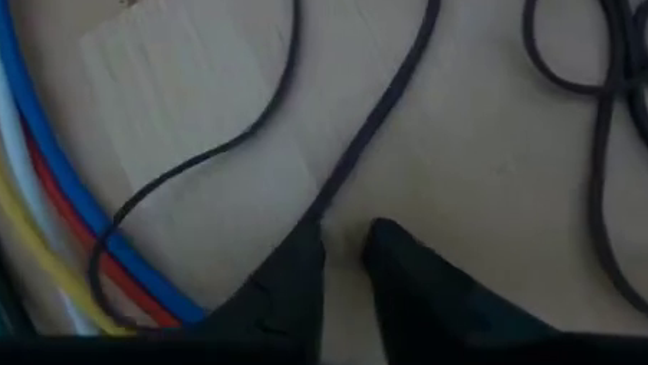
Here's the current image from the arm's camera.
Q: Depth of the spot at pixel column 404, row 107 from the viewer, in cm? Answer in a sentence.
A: I'd say 9.9 cm.
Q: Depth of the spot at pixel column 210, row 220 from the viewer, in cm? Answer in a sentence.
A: I'd say 10.4 cm.
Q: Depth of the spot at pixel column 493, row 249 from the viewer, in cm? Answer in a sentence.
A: I'd say 9.9 cm.
